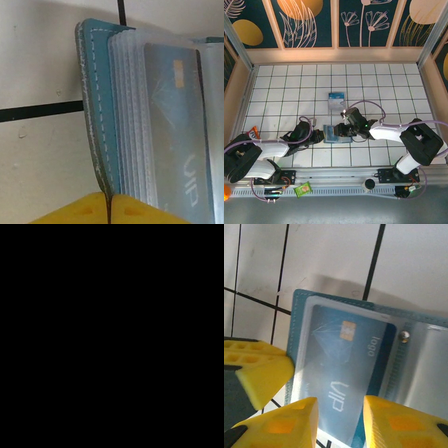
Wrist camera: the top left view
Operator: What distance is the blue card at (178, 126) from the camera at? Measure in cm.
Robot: The camera sees the blue card at (178, 126) at a depth of 11.8 centimeters.
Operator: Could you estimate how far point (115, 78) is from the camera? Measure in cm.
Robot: In camera coordinates, point (115, 78) has a depth of 9.8 centimeters.
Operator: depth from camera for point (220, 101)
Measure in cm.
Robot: The distance from the camera to point (220, 101) is 15.3 centimeters.
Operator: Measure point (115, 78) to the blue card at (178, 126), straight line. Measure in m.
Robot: Going straight from point (115, 78) to the blue card at (178, 126) covers 0.035 meters.
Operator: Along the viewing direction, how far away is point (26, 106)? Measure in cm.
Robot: Point (26, 106) has a depth from the camera of 10.1 centimeters.
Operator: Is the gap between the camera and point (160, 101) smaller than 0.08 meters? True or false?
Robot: false
